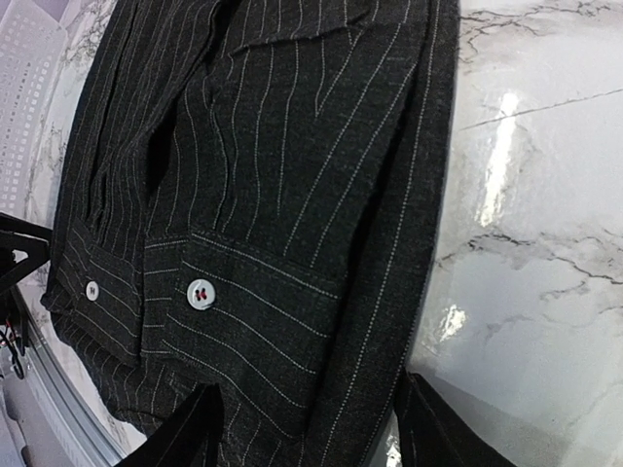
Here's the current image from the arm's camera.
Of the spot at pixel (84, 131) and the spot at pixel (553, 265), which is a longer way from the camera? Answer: I think the spot at pixel (84, 131).
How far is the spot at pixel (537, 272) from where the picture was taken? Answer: The spot at pixel (537, 272) sits about 3.1 in away.
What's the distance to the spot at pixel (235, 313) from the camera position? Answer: I'd estimate 4.5 in.
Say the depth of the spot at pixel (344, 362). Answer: Maybe 3.6 in.
